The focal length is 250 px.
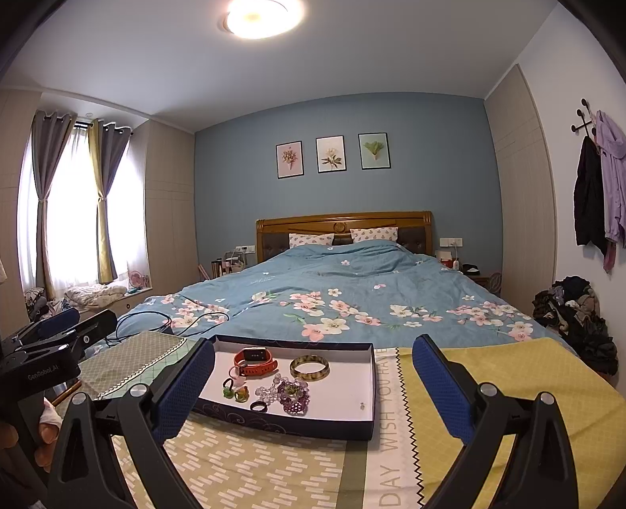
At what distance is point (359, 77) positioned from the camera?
1.941 m

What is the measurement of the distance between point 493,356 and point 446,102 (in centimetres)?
281.8

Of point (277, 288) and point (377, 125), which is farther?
point (377, 125)

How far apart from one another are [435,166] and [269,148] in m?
1.811

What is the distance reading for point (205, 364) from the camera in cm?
9.5

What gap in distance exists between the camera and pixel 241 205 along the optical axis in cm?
273.2

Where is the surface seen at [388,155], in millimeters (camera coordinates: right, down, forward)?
(765, -1022, 2282)

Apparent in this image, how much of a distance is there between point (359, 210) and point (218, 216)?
1.683 meters

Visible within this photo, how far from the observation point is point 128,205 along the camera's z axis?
215.6 cm

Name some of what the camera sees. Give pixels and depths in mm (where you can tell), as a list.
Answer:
- tabletop (271, 466): 170 mm
- shallow navy box (367, 394)

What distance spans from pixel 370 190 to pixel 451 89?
156.6 cm

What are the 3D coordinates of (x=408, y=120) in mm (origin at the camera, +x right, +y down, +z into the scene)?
(1002, -1436, 2182)

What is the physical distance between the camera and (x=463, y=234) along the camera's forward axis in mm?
2164

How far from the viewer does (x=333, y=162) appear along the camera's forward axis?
242.7 cm

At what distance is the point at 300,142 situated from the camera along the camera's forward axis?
249.1cm

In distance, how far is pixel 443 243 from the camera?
2221 millimetres

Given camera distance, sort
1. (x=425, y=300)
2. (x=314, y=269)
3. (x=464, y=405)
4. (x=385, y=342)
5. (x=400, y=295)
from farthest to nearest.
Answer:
1. (x=314, y=269)
2. (x=400, y=295)
3. (x=425, y=300)
4. (x=385, y=342)
5. (x=464, y=405)

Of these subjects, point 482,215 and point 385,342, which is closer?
point 385,342
